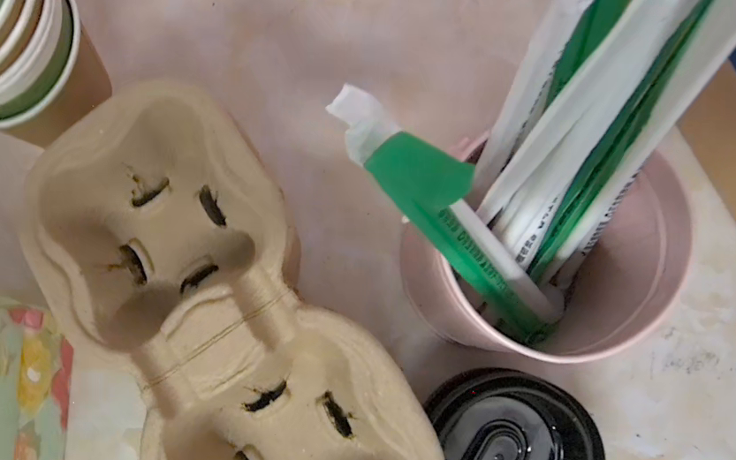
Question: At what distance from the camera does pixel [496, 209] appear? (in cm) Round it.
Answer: approx. 28 cm

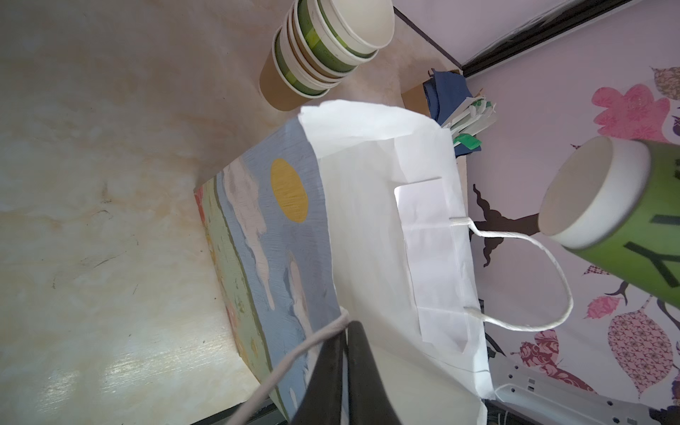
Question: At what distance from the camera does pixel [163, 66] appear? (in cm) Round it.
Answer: approx. 29 cm

